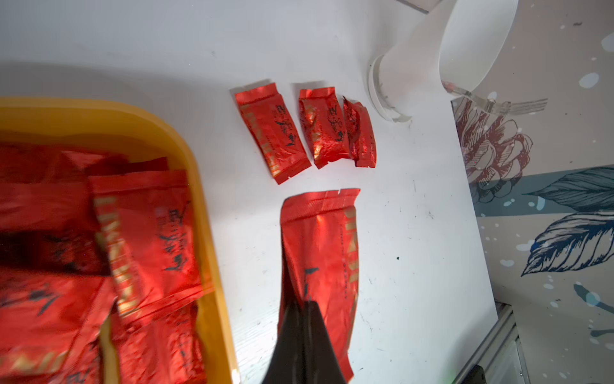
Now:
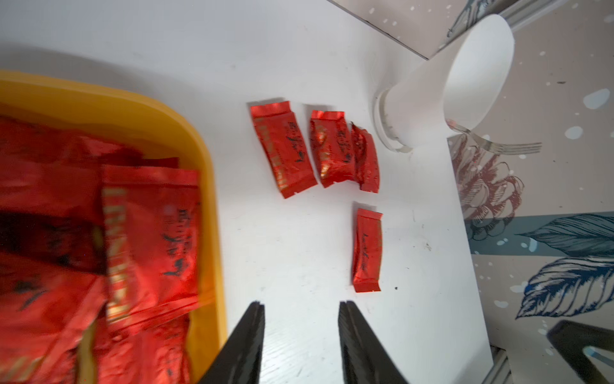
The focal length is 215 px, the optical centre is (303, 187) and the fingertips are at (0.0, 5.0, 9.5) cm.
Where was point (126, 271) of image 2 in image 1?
[129, 271]
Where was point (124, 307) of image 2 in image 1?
[133, 302]
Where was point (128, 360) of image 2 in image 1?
[144, 346]
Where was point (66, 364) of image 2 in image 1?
[90, 354]
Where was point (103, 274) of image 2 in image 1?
[110, 275]
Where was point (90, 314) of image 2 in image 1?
[103, 310]
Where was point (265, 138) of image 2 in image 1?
[253, 125]
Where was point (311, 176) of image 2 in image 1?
[304, 158]
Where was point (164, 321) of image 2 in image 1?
[173, 310]
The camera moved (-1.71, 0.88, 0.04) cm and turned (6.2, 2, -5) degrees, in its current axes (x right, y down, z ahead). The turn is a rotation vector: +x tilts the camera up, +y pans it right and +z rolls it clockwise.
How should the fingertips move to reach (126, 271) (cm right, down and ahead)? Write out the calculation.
In image 1: (129, 271)
Lens distortion: small
Without the rotation = (129, 271) rotated by (-6.2, -2, 5) degrees = (99, 285)
Disparity in x = 99 - 126 = -27 px
Pixels from centre = 99 - 303 = -204 px
Depth = (focal length · move right - pixels from centre · move ahead) / disparity = (215 · (-1.71) - (-204) · 0.04) / (-27) = (-367.65 - (-8.16)) / (-27) = -359.49 / (-27) = 13.3 cm
Right of the camera ≈ -11.0 cm
Down from the camera ≈ 4.8 cm
Offset = (right, down, depth) - fingertips = (-11.0, 4.8, 13.3) - (0.0, 5.0, 9.5) = (-11.0, -0.2, 3.8) cm
Between the fingers? no
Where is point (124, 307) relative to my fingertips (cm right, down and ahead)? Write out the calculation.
In image 1: (133, 302)
Lens distortion: small
Without the rotation = (133, 302) rotated by (-6.2, -2, 5) degrees = (97, 320)
Disparity in x = 97 - 124 = -27 px
Pixels from centre = 97 - 303 = -206 px
Depth = (focal length · move right - pixels from centre · move ahead) / disparity = (215 · (-1.71) - (-206) · 0.04) / (-27) = (-367.65 - (-8.24)) / (-27) = -359.41 / (-27) = 13.3 cm
Right of the camera ≈ -11.1 cm
Down from the camera ≈ 6.9 cm
Offset = (right, down, depth) - fingertips = (-11.1, 6.9, 13.3) - (0.0, 5.0, 9.5) = (-11.1, 1.9, 3.8) cm
Between the fingers? no
